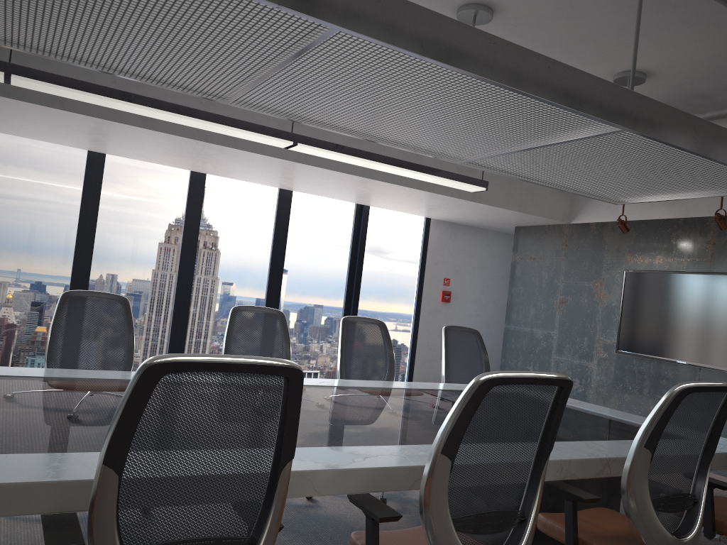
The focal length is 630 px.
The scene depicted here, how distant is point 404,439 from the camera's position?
265cm

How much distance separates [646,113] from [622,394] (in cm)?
473

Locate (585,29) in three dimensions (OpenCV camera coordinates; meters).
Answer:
(1.55, -1.70, 4.39)

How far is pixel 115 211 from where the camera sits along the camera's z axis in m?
7.17

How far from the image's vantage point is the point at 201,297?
25.2 ft

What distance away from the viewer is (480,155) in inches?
159

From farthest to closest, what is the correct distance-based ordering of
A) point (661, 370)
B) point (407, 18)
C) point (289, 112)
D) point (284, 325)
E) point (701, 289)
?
point (661, 370)
point (701, 289)
point (284, 325)
point (289, 112)
point (407, 18)

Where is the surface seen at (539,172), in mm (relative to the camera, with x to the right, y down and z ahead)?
(1219, -692, 4367)

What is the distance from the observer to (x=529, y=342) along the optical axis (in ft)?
27.6

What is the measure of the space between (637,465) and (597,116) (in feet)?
5.23

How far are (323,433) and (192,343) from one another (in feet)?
17.7

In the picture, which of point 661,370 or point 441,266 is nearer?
point 661,370

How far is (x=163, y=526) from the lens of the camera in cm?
155

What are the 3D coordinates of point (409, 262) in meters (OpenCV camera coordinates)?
(0.66, -0.15, 9.12)

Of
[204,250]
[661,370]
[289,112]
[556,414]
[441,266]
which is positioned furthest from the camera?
[441,266]

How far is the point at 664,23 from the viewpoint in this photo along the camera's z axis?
4178mm

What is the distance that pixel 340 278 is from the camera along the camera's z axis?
8.63 meters

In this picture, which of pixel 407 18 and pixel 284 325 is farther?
pixel 284 325

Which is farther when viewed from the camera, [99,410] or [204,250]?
[204,250]

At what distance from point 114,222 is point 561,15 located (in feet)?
17.1

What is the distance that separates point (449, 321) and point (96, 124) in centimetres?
574

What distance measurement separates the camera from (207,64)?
294cm

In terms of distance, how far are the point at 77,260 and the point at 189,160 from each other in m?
1.71
